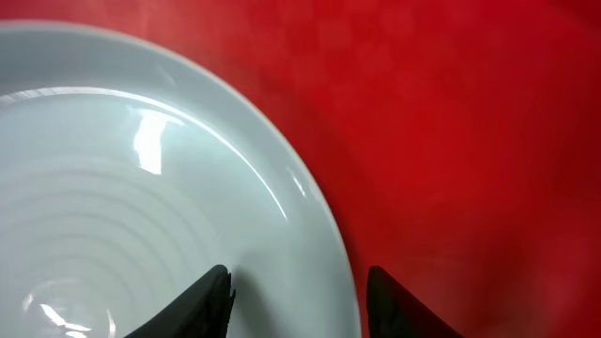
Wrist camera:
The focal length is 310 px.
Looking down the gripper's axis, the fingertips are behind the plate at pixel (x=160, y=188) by 2.2 cm.
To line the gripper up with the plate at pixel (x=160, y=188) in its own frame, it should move 4.8 cm left and 2.0 cm up.
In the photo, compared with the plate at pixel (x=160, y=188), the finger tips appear lower.
